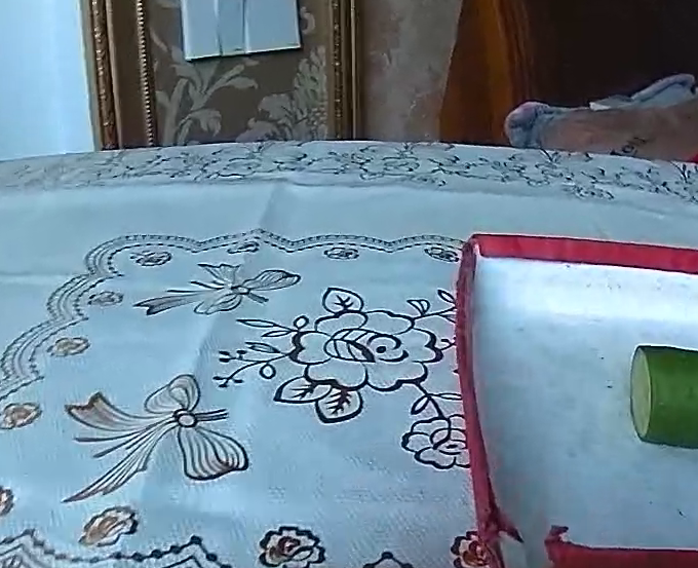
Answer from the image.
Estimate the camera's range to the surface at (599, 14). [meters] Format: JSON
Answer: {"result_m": 1.402}
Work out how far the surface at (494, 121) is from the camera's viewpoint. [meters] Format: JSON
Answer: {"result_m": 1.255}
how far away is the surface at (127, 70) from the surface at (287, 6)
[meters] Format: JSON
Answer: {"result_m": 0.252}
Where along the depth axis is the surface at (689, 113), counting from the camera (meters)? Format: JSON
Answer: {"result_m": 1.377}
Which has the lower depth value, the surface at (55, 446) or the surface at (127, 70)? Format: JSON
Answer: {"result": "surface at (55, 446)"}
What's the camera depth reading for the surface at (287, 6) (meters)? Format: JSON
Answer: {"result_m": 1.010}
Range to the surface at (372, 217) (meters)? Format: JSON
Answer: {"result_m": 0.467}
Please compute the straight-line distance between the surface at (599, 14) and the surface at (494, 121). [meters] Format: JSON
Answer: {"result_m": 0.396}
